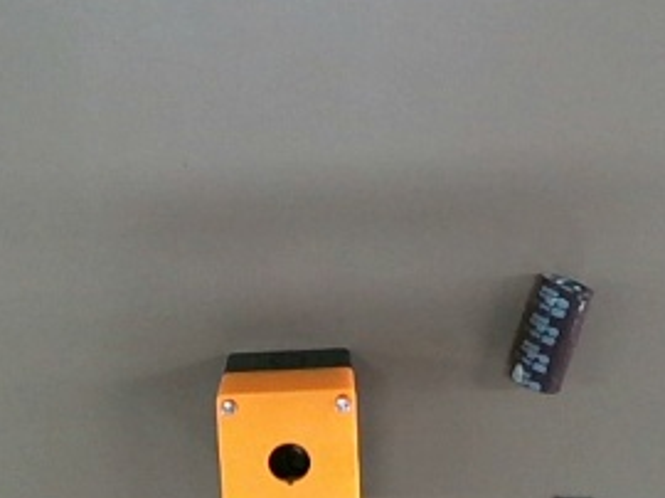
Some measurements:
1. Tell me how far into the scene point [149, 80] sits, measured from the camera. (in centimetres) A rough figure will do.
52 cm.
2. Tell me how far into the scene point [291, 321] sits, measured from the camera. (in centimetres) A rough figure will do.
55 cm.
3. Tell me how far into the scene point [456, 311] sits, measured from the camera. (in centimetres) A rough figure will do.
55 cm.
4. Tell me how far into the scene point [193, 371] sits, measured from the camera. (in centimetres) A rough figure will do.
56 cm.
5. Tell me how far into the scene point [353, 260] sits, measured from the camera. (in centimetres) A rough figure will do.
54 cm.
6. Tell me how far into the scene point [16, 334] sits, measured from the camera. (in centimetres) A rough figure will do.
55 cm.
